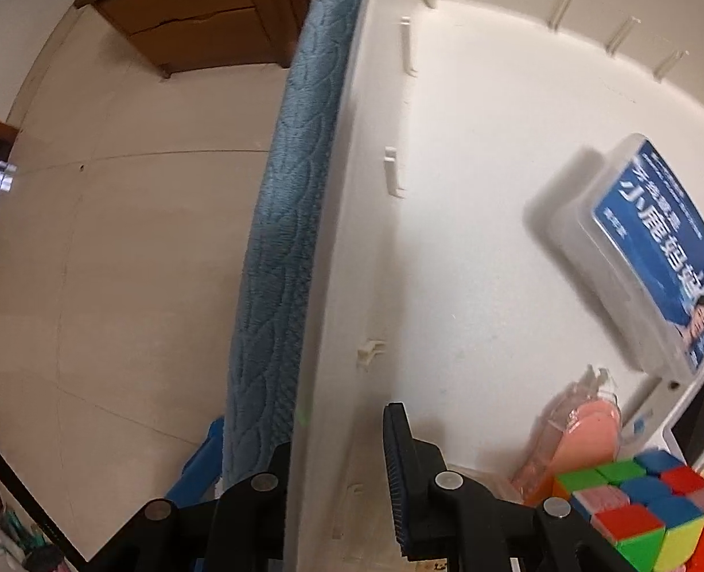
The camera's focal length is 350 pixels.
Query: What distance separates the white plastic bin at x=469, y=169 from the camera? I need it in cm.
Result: 14.2cm.
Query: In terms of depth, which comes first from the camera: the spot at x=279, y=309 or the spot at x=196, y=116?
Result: The spot at x=279, y=309.
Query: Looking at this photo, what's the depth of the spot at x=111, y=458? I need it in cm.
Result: 91.2cm.
